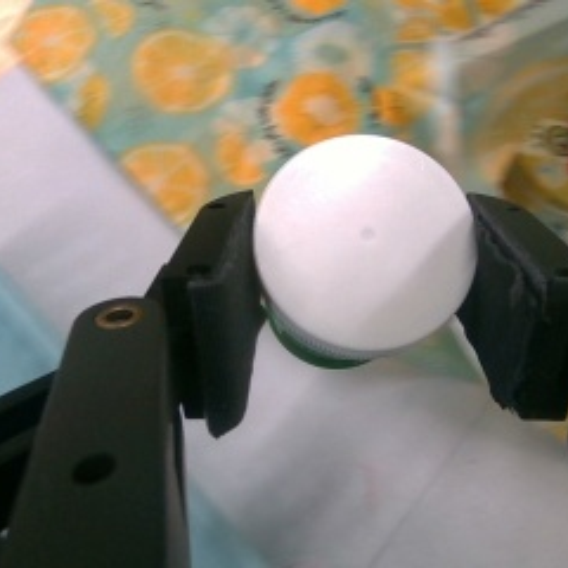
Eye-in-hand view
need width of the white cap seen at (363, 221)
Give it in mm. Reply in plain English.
The breadth of the white cap seen at (363, 221) is about 37 mm.
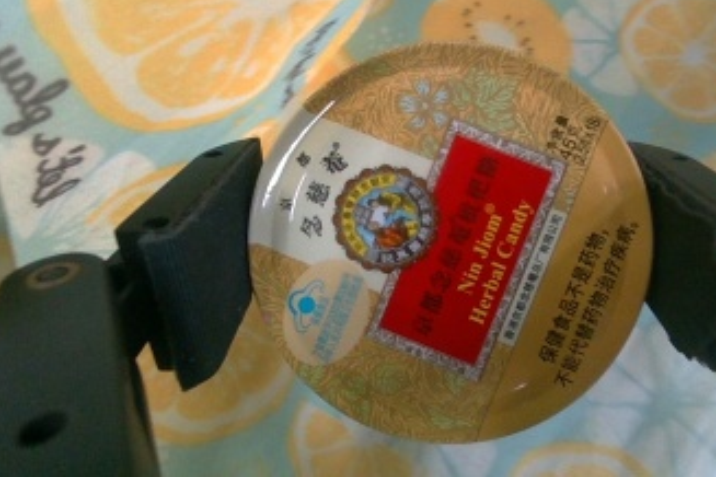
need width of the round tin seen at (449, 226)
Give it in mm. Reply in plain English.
The breadth of the round tin seen at (449, 226) is about 66 mm.
